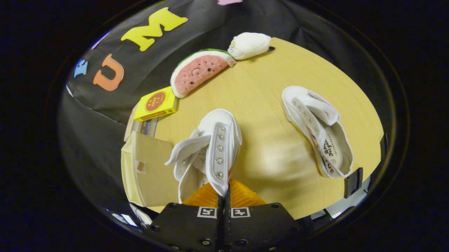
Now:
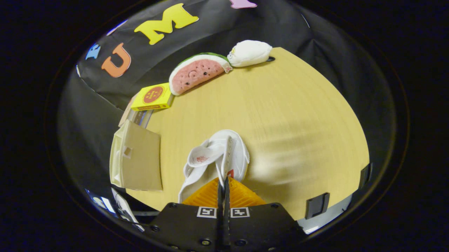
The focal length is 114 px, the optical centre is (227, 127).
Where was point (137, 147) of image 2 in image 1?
[150, 159]
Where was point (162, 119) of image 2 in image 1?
[170, 125]
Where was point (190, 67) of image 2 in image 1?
[192, 65]
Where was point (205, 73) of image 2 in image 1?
[209, 69]
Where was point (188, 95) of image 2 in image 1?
[194, 95]
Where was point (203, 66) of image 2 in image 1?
[206, 62]
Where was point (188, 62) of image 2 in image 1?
[189, 60]
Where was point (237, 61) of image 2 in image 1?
[240, 54]
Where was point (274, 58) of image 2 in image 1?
[274, 48]
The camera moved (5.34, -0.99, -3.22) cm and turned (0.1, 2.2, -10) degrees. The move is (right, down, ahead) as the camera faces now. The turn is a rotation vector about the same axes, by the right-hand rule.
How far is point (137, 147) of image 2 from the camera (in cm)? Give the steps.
In image 1: (150, 159)
Lens distortion: too large to triangulate
Depth ≈ 28.9 cm
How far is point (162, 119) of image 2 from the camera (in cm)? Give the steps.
In image 1: (170, 125)
Lens distortion: too large to triangulate
Depth ≈ 47.9 cm
